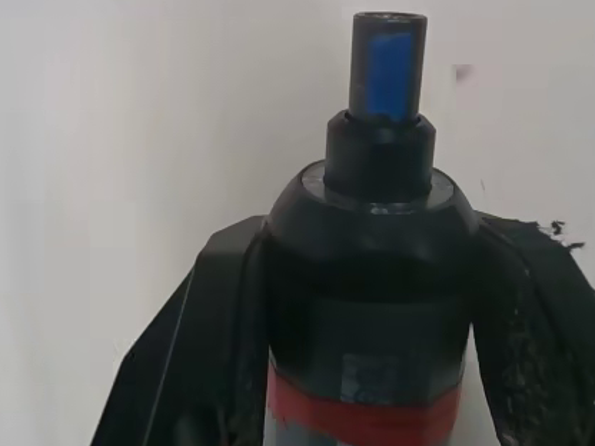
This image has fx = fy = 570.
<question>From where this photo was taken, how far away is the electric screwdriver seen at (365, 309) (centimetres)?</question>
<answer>8cm</answer>
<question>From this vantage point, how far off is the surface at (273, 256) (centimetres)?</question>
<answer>8cm</answer>
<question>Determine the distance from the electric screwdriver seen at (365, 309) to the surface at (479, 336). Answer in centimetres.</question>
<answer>2cm</answer>
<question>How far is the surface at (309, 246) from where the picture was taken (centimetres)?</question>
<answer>8cm</answer>
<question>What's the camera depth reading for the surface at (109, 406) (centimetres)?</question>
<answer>6cm</answer>
